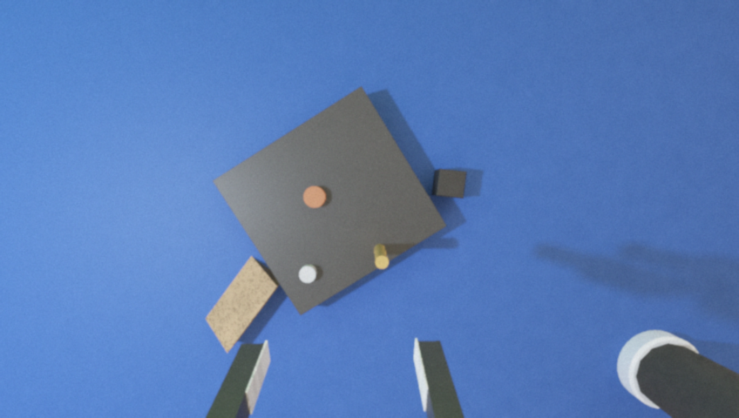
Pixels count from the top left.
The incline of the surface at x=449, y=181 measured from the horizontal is 0 degrees.
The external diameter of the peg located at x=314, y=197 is 2.3 cm.
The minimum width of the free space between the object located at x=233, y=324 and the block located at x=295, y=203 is 0.7 cm.
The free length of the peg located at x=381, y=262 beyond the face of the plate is 6.1 cm.
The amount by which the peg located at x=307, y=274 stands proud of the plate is 0.9 cm.
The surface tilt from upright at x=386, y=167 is 90 degrees.
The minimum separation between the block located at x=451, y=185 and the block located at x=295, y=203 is 0.8 cm.
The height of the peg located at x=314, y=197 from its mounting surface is 0.8 cm.
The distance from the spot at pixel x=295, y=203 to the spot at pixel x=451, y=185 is 17.3 cm.
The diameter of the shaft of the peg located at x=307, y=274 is 1.8 cm.
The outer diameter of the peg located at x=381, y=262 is 1.2 cm.
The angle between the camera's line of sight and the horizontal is 86 degrees.
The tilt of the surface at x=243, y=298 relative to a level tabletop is 29 degrees.
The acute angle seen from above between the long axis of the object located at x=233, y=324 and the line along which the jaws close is 53 degrees.
